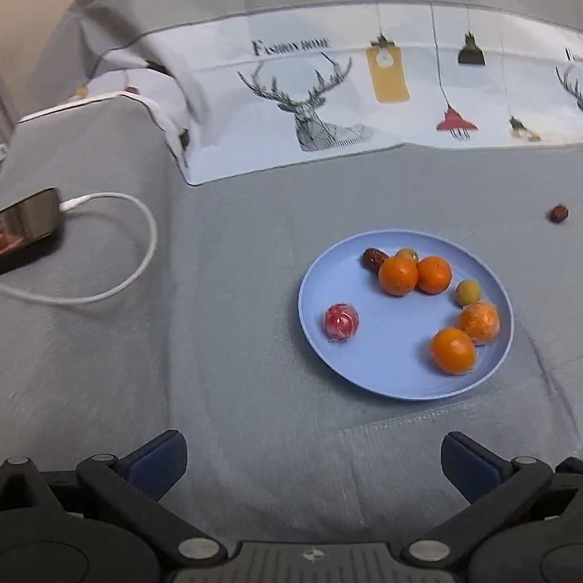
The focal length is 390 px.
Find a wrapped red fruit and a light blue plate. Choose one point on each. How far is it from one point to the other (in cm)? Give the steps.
Wrapped red fruit: at (342, 322), depth ≈ 33.6 cm
Light blue plate: at (328, 283), depth ≈ 37.9 cm
Offset in the image plane ≈ 4.1 cm
Depth offset = 37.9 - 33.6 = 4.3 cm
Distance = √(offset in the image plane² + depth offset²) = √(4.1² + 4.3²) = 5.9 cm
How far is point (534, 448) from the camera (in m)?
0.281
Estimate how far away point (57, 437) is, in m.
0.185
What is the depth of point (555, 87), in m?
0.553
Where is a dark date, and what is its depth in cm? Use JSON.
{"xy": [373, 259], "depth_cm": 38.5}
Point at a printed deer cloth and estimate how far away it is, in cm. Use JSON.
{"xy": [381, 94], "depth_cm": 56.1}
